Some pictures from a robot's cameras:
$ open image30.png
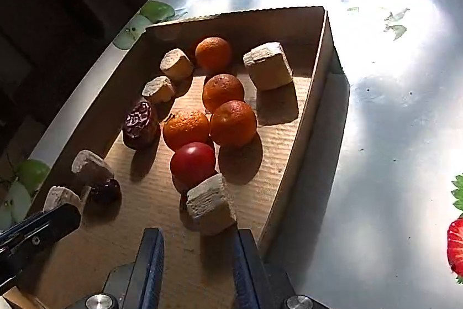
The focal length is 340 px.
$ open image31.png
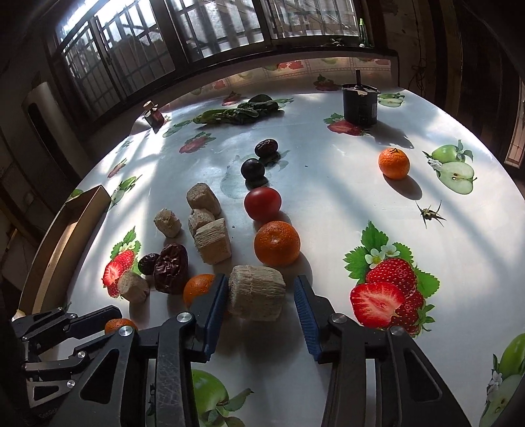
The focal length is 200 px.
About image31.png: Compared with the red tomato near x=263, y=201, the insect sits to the right in the photo.
